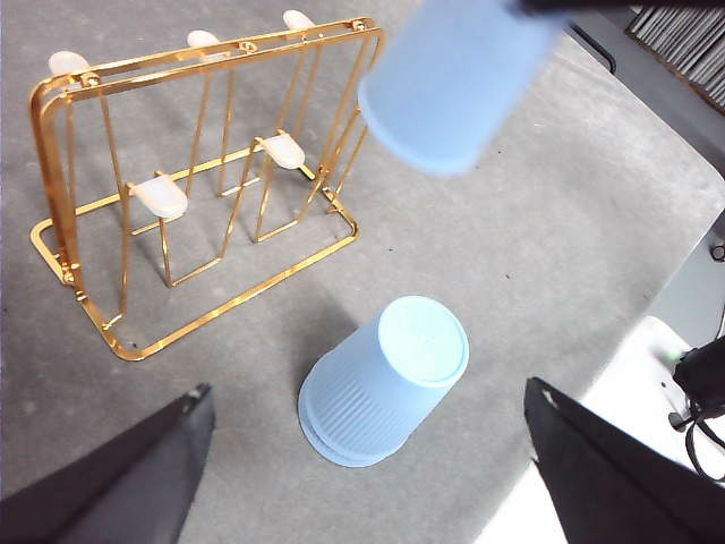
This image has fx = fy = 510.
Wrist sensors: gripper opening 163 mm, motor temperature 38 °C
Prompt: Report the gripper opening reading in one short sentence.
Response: The gripper opening reads 163 mm.

Prompt: how far is it the worktop seen at <544, 261> to point <18, 419>
Response: 484 mm

Prompt: Which one is farther, camera-wise: point <230, 520> or point <648, 467>?
Response: point <230, 520>

Prompt: Is point <99, 461> nearer to the camera than point <600, 190>, or the other way round?
Response: point <99, 461>

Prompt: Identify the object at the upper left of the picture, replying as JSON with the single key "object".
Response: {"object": "gold wire cup rack"}

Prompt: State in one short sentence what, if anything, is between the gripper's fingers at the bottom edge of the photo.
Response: The gripper isn't holding anything between its fingers.

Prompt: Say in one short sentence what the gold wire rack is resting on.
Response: The gold wire rack is resting on a grey surface.

Prompt: Need the farther of point <18, 419> and the worktop seen at <544, 261> from the camera.
Response: the worktop seen at <544, 261>

